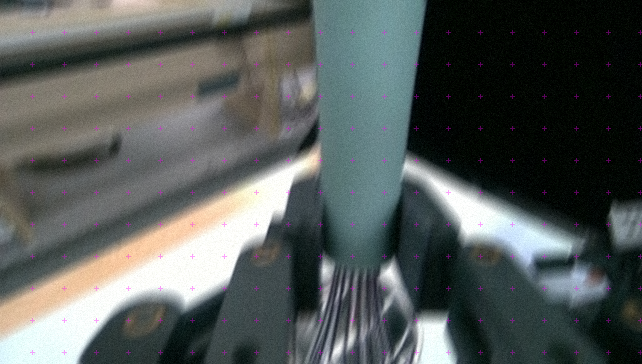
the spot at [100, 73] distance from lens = 1149 mm
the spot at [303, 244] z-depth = 75 mm
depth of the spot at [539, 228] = 480 mm
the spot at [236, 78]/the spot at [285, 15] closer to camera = the spot at [285, 15]
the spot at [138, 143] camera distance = 1775 mm
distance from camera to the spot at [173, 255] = 446 mm
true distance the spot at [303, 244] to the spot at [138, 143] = 1975 mm
